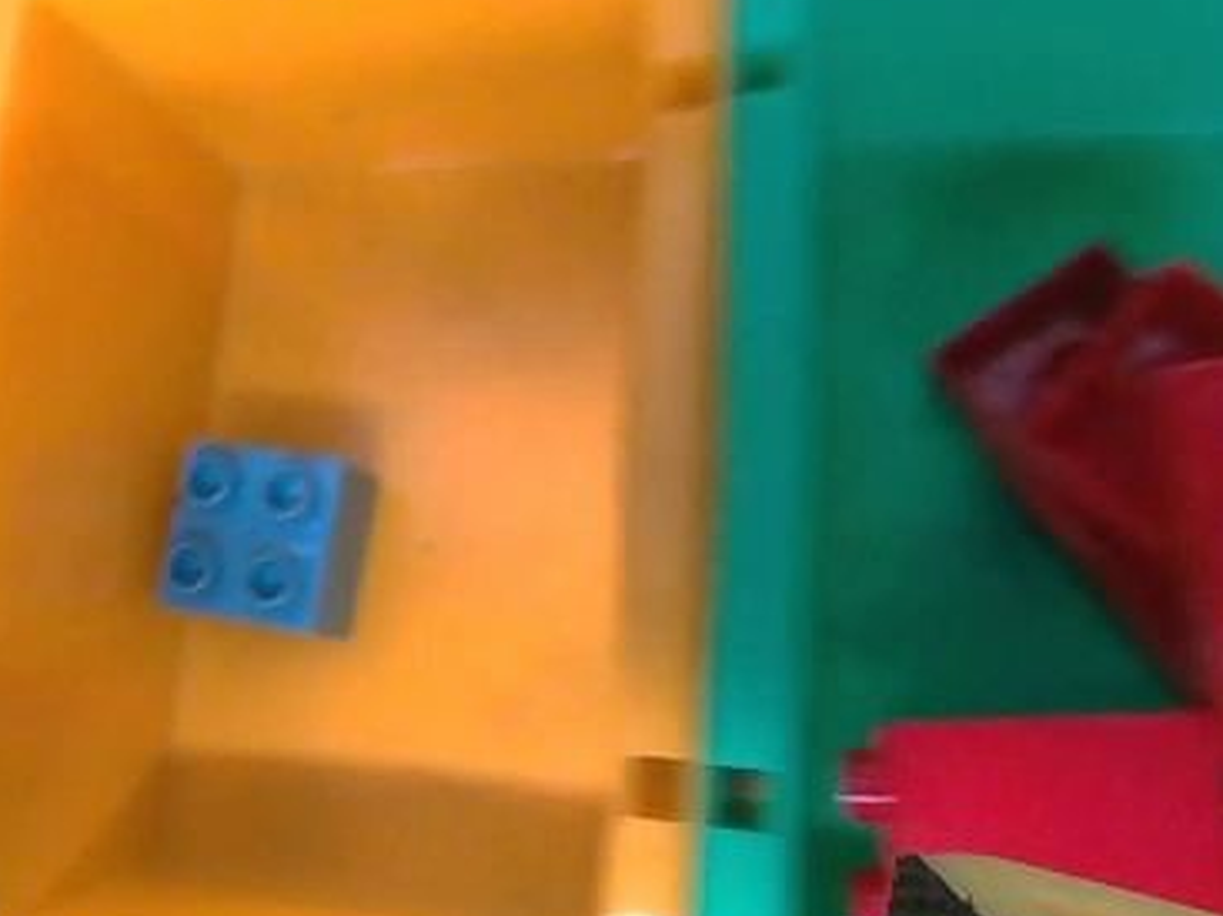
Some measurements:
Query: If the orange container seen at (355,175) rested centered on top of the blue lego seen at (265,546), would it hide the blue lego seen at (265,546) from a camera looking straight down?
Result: yes
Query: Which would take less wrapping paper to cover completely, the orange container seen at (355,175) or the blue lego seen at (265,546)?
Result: the blue lego
